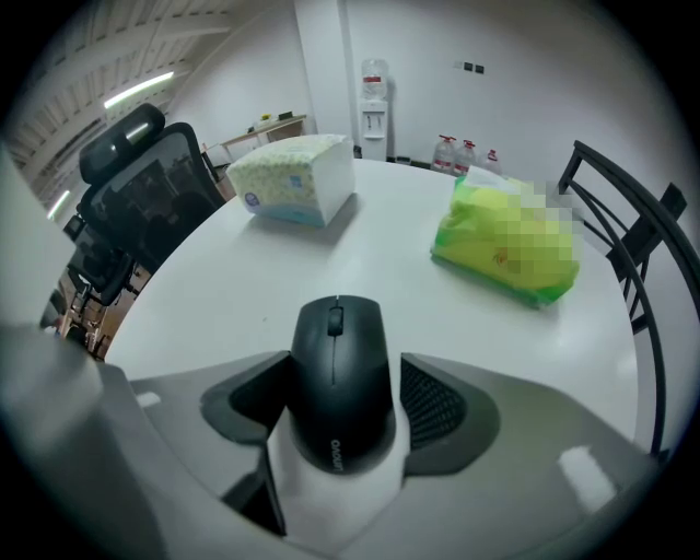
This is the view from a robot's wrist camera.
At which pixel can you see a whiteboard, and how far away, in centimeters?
Not in frame
